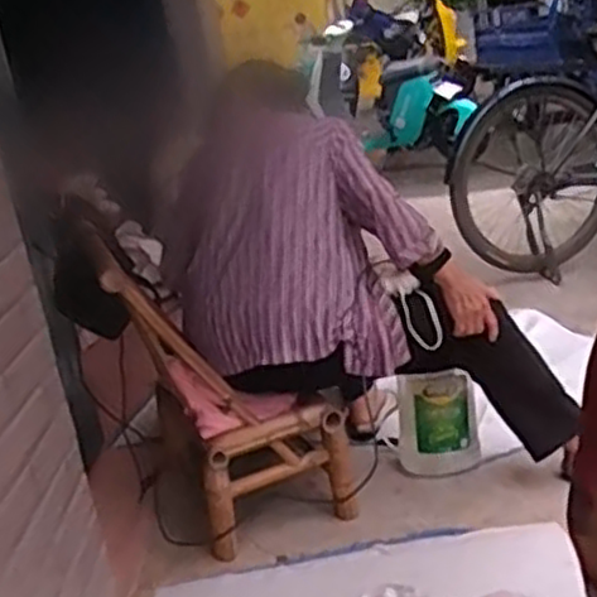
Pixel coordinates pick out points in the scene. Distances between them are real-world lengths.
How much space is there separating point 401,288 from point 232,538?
22.85 inches

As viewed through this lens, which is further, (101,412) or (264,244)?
(101,412)

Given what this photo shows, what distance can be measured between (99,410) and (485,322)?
0.992 metres

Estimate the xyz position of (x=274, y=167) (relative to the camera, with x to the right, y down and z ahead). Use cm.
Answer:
(-4.7, -25.5, 169.4)

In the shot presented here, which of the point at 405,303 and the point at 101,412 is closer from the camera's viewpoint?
the point at 405,303

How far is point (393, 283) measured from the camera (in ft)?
5.380

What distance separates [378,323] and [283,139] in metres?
0.416

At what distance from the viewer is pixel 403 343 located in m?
1.612

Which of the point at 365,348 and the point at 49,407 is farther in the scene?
the point at 365,348

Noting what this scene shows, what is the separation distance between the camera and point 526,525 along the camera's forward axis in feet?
5.188

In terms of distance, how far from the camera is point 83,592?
129.8 centimetres

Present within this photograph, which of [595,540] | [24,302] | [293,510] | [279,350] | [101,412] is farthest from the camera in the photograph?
[101,412]

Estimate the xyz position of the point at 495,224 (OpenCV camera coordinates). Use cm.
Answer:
(65.5, -24.7, 289.7)

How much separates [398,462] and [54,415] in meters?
0.852

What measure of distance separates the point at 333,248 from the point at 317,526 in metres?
0.552

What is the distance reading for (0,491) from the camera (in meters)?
1.058

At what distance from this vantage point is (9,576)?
3.435 ft

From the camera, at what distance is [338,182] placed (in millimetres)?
1681

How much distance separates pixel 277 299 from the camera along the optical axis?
1589 mm

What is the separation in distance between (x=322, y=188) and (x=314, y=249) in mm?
128

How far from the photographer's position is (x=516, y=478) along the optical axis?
1725 millimetres

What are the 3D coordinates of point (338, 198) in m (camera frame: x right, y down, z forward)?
(0.078, -0.192, 1.675)

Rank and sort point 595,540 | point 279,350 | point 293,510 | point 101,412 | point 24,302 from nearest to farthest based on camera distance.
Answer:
point 595,540 → point 24,302 → point 279,350 → point 293,510 → point 101,412
